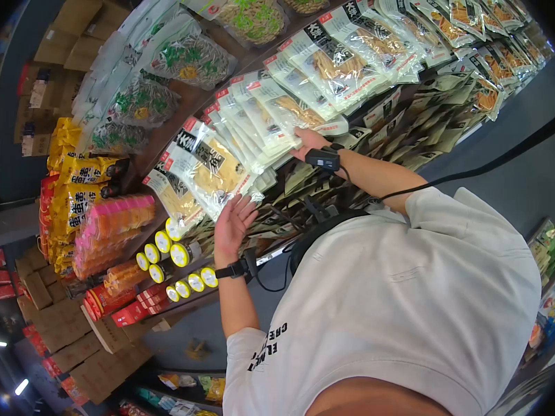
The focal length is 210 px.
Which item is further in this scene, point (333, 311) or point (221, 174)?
point (221, 174)

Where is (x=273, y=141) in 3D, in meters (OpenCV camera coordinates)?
(-0.009, -0.169, 0.520)

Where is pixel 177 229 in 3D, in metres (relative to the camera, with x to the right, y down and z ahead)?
(-0.390, 0.085, 0.765)

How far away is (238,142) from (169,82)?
36.3 cm

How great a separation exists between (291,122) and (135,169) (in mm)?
613

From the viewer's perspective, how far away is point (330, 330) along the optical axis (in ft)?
0.641

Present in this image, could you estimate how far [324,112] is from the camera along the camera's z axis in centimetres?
52.5

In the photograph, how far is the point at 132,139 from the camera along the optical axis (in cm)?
58.5

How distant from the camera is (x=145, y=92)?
0.443 metres

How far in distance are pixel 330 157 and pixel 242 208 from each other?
0.273 meters

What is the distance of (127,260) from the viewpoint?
99.3 cm

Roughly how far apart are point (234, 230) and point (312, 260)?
223mm

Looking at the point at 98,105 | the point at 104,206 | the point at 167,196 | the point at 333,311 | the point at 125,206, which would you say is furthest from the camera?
the point at 167,196

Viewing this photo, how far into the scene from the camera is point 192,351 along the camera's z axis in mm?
1958

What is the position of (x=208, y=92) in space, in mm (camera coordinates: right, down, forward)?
(-200, -343, 538)

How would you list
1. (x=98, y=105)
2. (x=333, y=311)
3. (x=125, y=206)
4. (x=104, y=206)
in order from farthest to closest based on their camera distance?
(x=125, y=206), (x=104, y=206), (x=98, y=105), (x=333, y=311)

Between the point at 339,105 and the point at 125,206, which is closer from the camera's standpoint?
the point at 339,105

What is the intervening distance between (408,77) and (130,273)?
143.1 cm

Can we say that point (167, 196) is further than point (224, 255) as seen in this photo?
Yes

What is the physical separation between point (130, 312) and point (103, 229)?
887mm

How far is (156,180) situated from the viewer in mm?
744

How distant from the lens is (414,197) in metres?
0.296

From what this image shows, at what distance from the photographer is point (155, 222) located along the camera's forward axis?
822 millimetres
